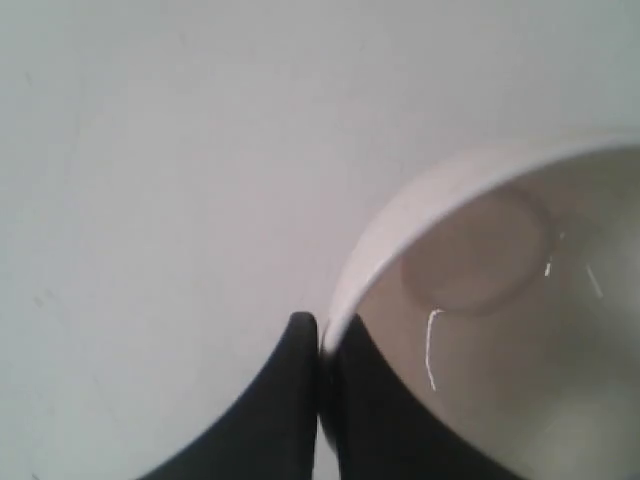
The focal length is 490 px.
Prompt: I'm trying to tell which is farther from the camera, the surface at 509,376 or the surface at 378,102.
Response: the surface at 378,102

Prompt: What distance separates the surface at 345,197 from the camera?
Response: around 0.201 meters

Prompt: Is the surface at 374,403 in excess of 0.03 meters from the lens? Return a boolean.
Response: true

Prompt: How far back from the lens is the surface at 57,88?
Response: around 0.198 meters

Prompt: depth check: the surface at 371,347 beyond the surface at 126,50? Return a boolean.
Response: false

